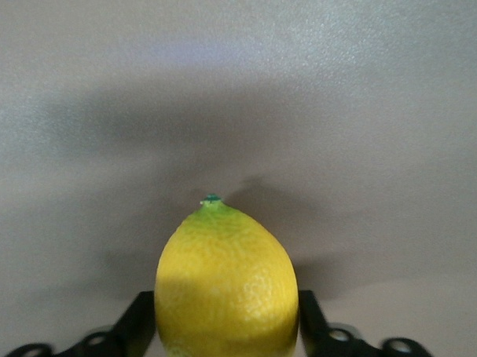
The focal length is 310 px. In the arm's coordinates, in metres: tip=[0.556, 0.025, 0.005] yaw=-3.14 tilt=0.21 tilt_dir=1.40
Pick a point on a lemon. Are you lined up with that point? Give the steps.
Lemon: pixel (226, 286)
Spot straight below the gripper: (229, 284)
Offset right in the image ≈ 0.004 m
Offset up in the image ≈ 0.036 m
Image right, in the arm's axes = (cos(yaw), sin(yaw)) = (cos(-3.14), sin(-3.14)) = (-1.000, -0.002)
Image up, in the arm's axes = (-sin(yaw), cos(yaw)) = (0.002, -1.000)
Move = offset right · image right + offset up · image up = 0.004 · (-1.000, -0.002) + 0.036 · (0.002, -1.000) = (-0.004, -0.036) m
Goal = tip + move = (0.556, 0.025) + (-0.004, -0.036) = (0.552, -0.011) m
Length of the move = √((-0.004)² + (-0.036)²) = 0.036 m
Lined up (within 0.02 m)? 0.036 ≥ 0.02, so no
